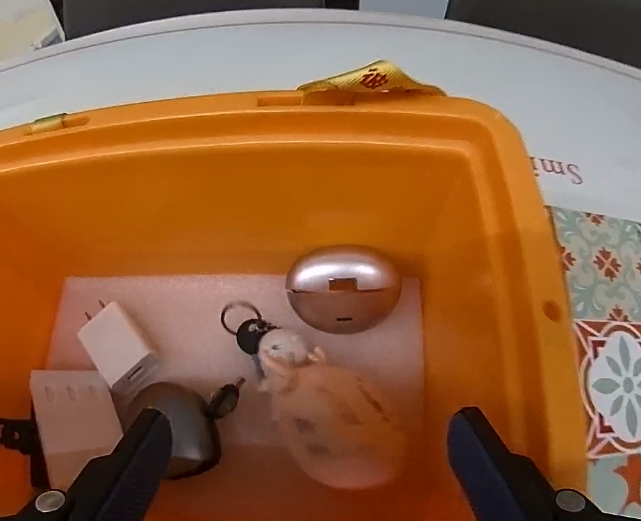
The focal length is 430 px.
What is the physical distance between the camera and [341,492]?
8.32 inches

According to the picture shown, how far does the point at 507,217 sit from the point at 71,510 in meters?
0.155

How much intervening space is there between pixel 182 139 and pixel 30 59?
555mm

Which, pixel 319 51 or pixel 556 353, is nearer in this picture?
pixel 556 353

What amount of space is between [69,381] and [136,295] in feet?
0.262

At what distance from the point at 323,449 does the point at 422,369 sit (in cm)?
8.1

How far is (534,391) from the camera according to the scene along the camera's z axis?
0.113 meters

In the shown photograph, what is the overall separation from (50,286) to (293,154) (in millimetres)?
208

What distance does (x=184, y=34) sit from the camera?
466mm

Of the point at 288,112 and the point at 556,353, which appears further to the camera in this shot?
the point at 288,112

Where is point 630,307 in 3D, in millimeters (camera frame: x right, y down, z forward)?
(246, 31, 273)

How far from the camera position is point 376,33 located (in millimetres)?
448

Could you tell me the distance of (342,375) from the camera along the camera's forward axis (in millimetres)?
216

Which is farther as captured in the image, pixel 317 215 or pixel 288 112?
pixel 317 215

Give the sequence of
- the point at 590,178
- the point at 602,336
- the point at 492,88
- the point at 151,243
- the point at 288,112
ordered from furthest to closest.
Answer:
1. the point at 492,88
2. the point at 590,178
3. the point at 602,336
4. the point at 151,243
5. the point at 288,112

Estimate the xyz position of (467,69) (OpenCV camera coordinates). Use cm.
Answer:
(15.9, -20.9, 41.4)

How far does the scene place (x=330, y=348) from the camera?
251 millimetres

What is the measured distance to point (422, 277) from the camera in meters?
0.257

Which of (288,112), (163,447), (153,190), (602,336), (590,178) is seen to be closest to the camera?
(163,447)

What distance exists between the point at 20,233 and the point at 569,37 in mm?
655

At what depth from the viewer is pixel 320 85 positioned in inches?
5.99

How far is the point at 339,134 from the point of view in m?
0.173

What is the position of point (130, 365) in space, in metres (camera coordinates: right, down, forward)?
(-0.110, 0.059, 0.224)
